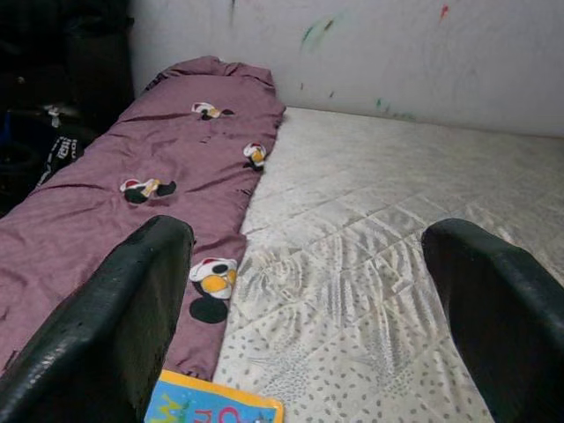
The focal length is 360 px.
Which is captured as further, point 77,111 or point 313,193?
point 77,111

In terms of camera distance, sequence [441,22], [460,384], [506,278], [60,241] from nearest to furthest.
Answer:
[506,278]
[460,384]
[60,241]
[441,22]

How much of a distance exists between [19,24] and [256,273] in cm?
95.6

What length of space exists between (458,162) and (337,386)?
0.899 metres

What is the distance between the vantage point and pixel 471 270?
3.16 inches

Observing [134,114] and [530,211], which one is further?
[134,114]

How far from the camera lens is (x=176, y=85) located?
1259 mm

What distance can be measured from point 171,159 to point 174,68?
0.593m

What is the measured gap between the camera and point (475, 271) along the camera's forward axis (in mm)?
79

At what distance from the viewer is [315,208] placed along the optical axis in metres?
0.840

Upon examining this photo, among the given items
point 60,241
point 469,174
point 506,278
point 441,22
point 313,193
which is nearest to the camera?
point 506,278

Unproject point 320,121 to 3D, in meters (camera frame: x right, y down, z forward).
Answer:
(0.143, -0.313, 1.324)

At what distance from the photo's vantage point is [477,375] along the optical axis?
8.0 centimetres

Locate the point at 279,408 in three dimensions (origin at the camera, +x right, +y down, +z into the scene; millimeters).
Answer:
(-2, 248, 441)

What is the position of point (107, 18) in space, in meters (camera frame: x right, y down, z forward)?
(-0.516, -0.558, 1.074)

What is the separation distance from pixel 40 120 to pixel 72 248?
76.9 cm

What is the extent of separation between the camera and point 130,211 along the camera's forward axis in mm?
718

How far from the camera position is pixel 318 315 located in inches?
22.76

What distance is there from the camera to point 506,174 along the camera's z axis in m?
1.092

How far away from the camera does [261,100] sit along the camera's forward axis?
1.247m

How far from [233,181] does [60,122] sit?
719mm

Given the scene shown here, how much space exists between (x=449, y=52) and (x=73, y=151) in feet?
4.387
